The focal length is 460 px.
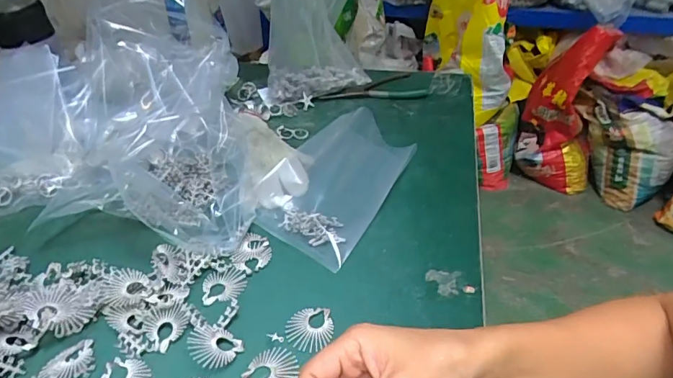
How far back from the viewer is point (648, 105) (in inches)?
61.57

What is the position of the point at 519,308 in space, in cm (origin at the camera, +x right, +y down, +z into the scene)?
(51.4, 33.5, 127.7)

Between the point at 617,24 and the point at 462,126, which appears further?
the point at 617,24

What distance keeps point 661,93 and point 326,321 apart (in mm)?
1664

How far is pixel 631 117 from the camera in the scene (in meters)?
1.563

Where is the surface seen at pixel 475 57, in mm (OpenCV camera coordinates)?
(467, -444, 1534)

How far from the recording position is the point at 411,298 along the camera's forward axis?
0.423 m

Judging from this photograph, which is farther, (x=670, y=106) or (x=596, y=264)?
(x=670, y=106)

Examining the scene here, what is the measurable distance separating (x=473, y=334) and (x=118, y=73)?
1.845 feet

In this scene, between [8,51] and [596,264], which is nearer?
[8,51]

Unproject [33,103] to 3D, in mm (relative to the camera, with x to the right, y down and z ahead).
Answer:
(-390, -110, 589)

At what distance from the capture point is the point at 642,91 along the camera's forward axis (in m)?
1.552

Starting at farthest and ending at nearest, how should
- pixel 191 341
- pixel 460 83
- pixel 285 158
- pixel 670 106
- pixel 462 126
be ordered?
pixel 670 106 > pixel 460 83 > pixel 462 126 > pixel 285 158 > pixel 191 341

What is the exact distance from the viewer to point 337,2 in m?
0.653

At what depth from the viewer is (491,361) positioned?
0.280m

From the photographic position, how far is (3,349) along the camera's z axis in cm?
36.9

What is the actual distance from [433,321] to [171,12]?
48.3 centimetres

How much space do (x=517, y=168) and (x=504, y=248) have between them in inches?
17.57

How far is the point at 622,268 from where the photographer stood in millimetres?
1449

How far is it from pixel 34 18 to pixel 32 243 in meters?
0.268

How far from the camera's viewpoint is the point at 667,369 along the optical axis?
33.4 centimetres

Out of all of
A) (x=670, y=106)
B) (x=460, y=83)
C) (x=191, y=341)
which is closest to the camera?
(x=191, y=341)

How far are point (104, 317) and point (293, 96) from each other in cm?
43.1
